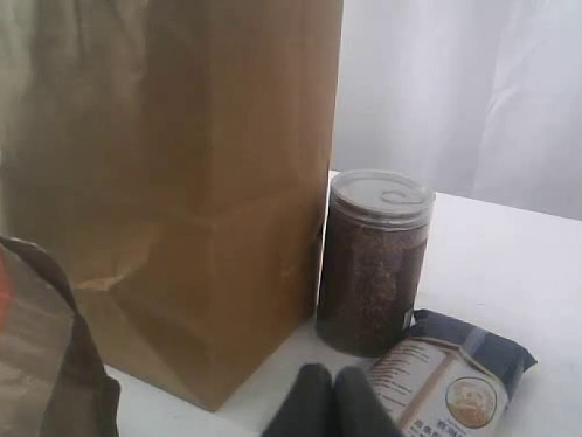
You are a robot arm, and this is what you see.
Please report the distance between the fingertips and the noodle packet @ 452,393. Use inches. 10.1 in
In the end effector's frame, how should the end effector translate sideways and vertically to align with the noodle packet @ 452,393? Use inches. right: 3.0 in / down: 5.3 in
